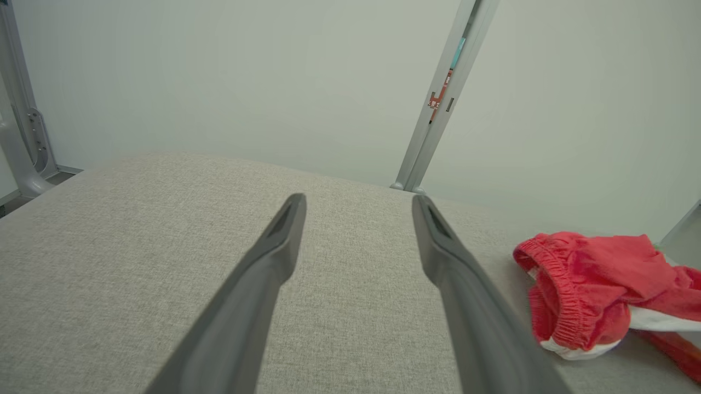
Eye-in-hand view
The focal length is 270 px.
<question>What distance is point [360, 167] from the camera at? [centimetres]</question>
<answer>75.2</answer>
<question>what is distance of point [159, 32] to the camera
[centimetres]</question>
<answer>58.2</answer>
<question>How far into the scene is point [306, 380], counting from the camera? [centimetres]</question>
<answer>17.3</answer>
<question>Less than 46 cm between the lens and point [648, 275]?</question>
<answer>yes</answer>
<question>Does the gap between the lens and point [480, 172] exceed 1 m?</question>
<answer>no</answer>
